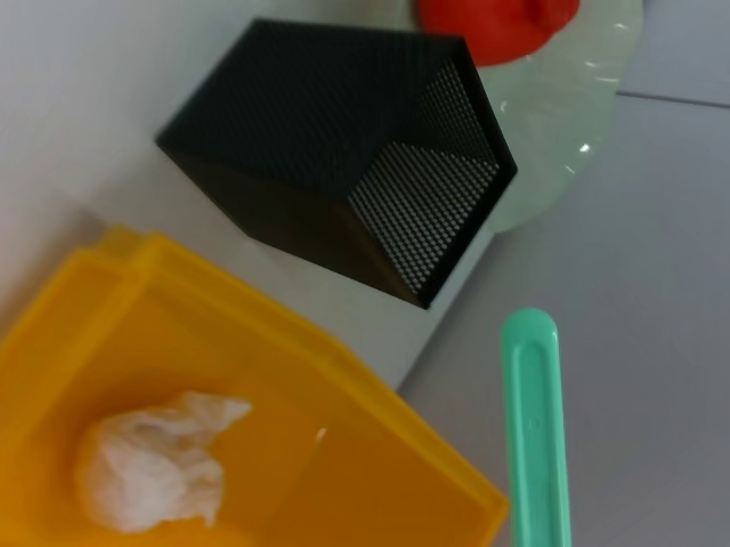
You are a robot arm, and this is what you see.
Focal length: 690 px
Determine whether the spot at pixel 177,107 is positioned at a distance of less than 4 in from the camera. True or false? false
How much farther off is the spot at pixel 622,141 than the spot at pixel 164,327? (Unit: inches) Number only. 7.2
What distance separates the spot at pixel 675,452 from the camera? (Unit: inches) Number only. 14.3
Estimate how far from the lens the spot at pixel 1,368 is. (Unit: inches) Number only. 8.8
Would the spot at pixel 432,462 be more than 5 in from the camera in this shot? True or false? true
